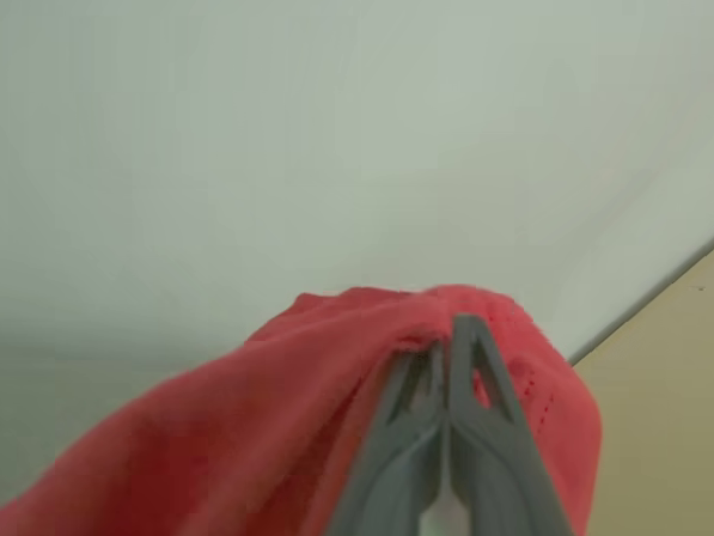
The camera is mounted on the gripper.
camera distance difference the surface at <188, 226> vs the surface at <14, 89>:
14.1 cm
straight-line distance the surface at <11, 481> to the surface at <512, 260>:
58.8 cm
depth to the surface at <636, 522>:
75.3 cm
lens-to-surface at <512, 260> distance:
75.4 cm
the surface at <14, 89> to the surface at <188, 226> straight line:
17.9 cm
the surface at <136, 140> depth value:
48.6 cm
camera range to the surface at <11, 481>:
37.9 cm
true distance the surface at <136, 140> to the surface at <636, 522>:
78.7 cm
